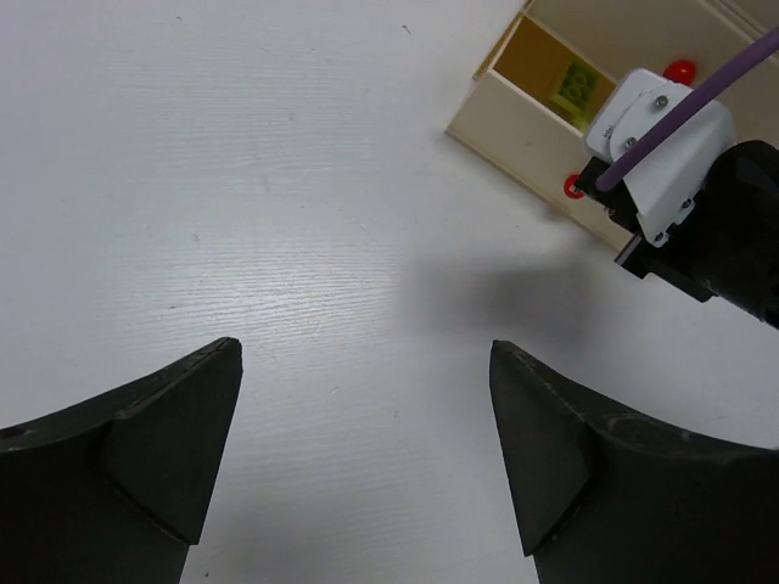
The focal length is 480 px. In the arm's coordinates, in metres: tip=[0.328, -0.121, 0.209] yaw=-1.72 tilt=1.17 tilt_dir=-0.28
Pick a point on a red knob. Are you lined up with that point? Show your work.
Red knob: at (683, 69)
Where the gripper would land if lowered straight down: (293, 391)
Offset right in the picture ≈ 0.235 m
Offset up in the picture ≈ 0.207 m
Picture right, in the arm's axes = (cos(yaw), sin(yaw)) = (cos(-1.72), sin(-1.72)) = (-0.149, -0.989)
Picture up, in the arm's axes = (-sin(yaw), cos(yaw)) = (0.989, -0.149)
Move = offset right × picture right + offset up × picture up = 0.235 × (-0.149, -0.989) + 0.207 × (0.989, -0.149) = (0.170, -0.263) m
Goal = tip + move = (0.328, -0.121) + (0.170, -0.263) = (0.498, -0.384) m
Length of the move = √(0.170² + (-0.263)²) = 0.313 m
Lined up (within 0.02 m)? 0.313 ≥ 0.02, so no
